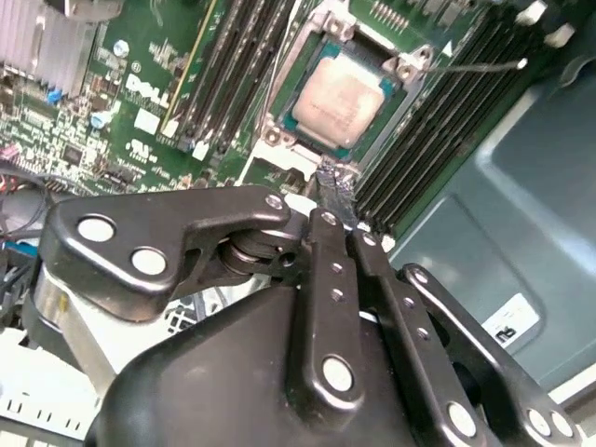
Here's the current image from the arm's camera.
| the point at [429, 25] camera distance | 19.7 centimetres |
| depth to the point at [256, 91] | 21.5 centimetres |
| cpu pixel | [341, 100] |
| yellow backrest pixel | No yellow backrest in view |
